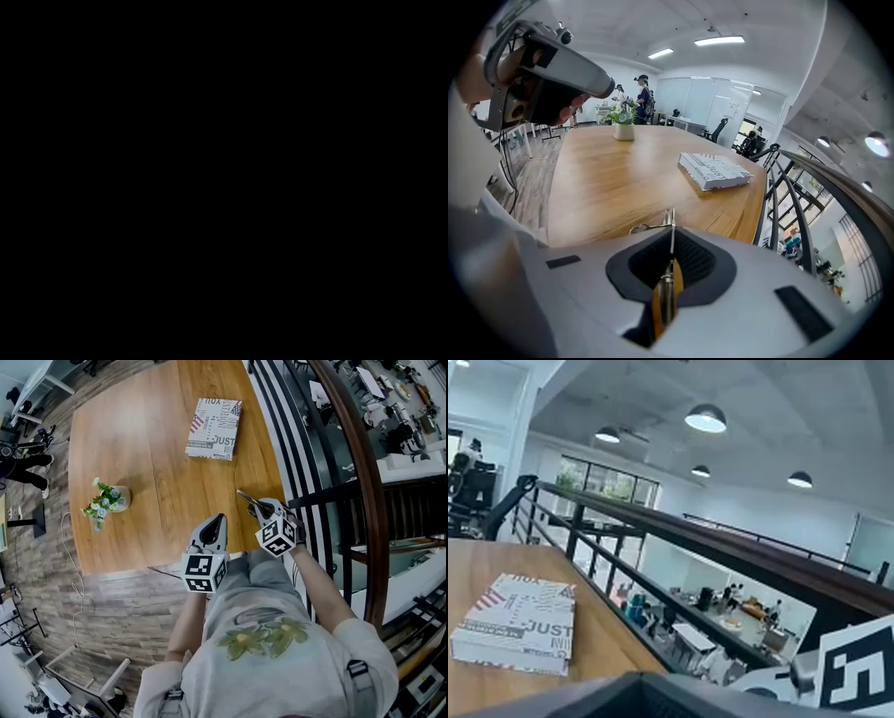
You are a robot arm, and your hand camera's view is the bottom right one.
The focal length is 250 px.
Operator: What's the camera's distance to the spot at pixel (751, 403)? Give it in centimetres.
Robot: 417.4 centimetres
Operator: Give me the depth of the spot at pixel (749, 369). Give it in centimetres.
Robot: 326.6 centimetres
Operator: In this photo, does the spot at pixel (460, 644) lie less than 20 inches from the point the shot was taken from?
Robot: yes
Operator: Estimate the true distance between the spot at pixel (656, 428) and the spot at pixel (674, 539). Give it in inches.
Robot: 220.3 inches
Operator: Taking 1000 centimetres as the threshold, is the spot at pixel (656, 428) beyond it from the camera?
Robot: no
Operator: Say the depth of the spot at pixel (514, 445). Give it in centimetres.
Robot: 257.3 centimetres
